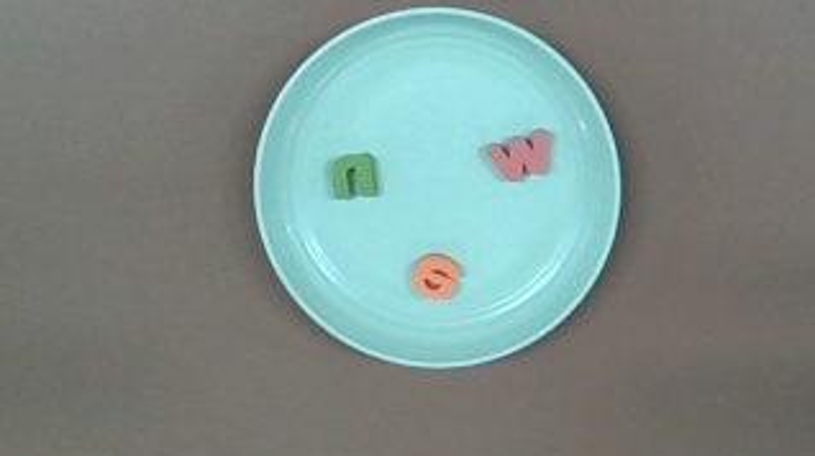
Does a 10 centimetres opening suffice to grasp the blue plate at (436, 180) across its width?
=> no
